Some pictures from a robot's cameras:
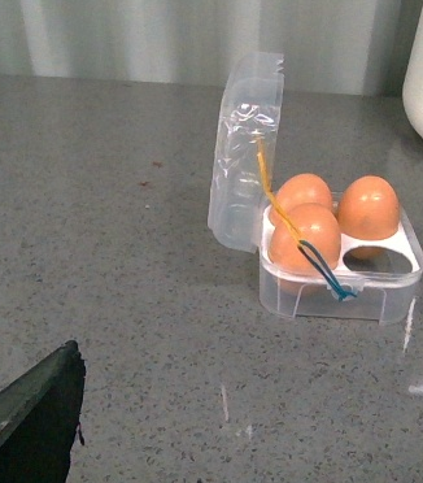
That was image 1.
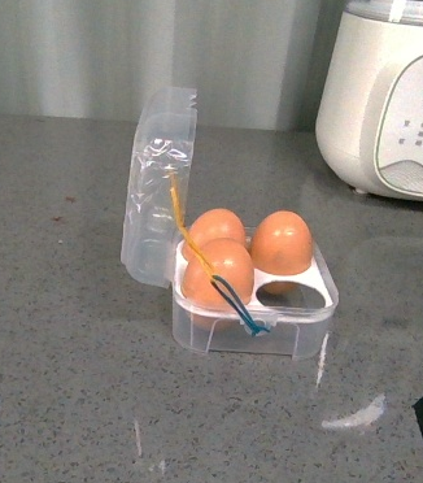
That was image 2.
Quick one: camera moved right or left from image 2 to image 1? Left.
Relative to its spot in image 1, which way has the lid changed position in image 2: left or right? Left.
